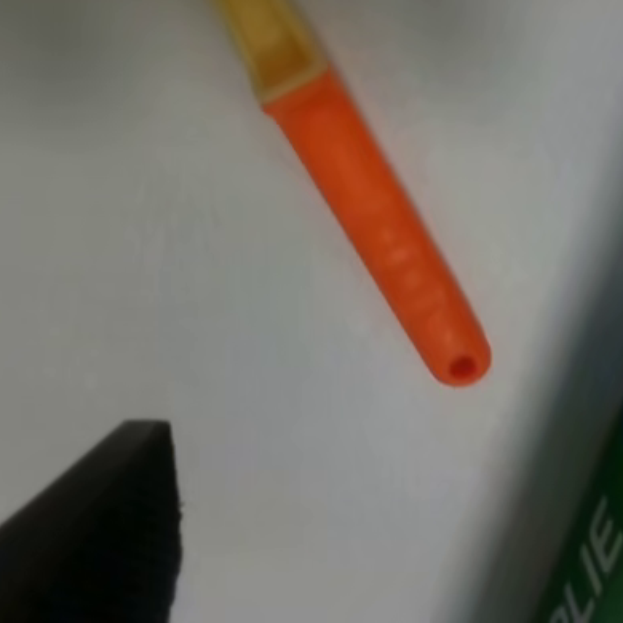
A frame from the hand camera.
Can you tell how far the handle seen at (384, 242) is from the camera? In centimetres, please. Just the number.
19.3
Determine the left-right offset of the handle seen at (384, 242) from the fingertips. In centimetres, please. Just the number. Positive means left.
1.0
